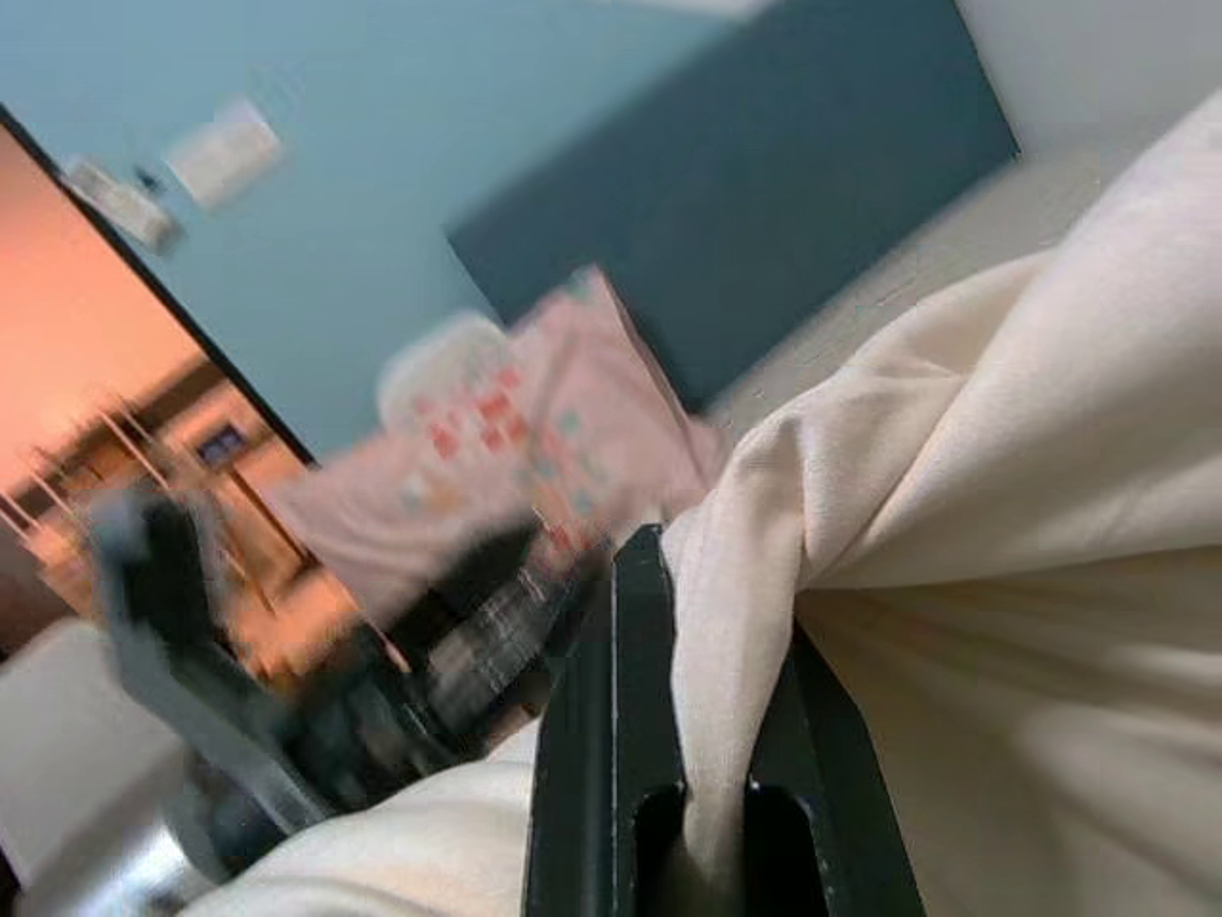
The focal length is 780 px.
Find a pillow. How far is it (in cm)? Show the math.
Location: (569, 430)
Edge pixels: (350, 588), (659, 371)
Size in pixels = sqrt((659 - 350)**2 + (588 - 371)**2) = 378 px
Actual size ~ 57.8 cm
Distance = focal length * actual size / size in pixels = 780 * 57.8 / 378 = 119.3 cm
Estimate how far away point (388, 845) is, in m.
0.102
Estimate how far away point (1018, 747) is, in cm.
10.2
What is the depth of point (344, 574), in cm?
119.4
